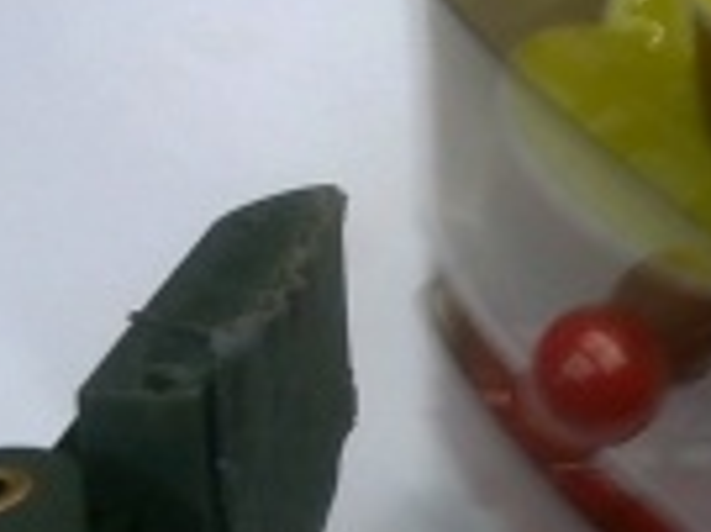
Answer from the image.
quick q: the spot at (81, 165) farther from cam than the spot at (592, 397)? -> yes
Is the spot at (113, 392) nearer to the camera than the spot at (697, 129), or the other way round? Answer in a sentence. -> Comparing how far the spot at (697, 129) and the spot at (113, 392) are from the camera, the nearer is the spot at (113, 392).
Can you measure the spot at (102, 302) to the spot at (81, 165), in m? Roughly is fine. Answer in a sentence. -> The distance separating the spot at (102, 302) and the spot at (81, 165) is roughly 0.05 meters.
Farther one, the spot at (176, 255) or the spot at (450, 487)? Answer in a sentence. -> Ranking the spot at (176, 255) and the spot at (450, 487) by depth, the farther comes out as the spot at (176, 255).
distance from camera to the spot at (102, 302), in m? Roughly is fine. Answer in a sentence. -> The spot at (102, 302) sits 0.33 meters from the camera.
